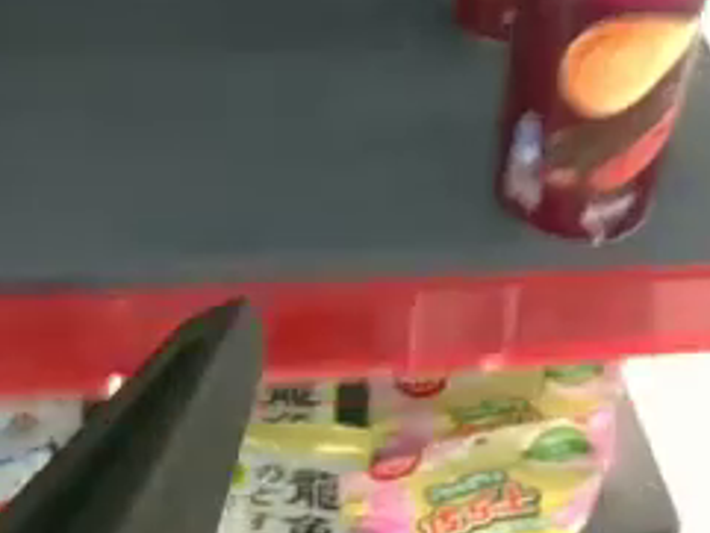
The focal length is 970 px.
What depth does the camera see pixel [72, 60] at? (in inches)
roughly 18 inches
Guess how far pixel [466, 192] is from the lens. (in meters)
roughly 0.39 meters
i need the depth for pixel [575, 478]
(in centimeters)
roughly 61 centimeters
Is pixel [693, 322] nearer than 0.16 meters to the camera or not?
no
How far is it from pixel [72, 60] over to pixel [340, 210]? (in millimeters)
roughly 149 millimeters
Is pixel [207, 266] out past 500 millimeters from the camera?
no
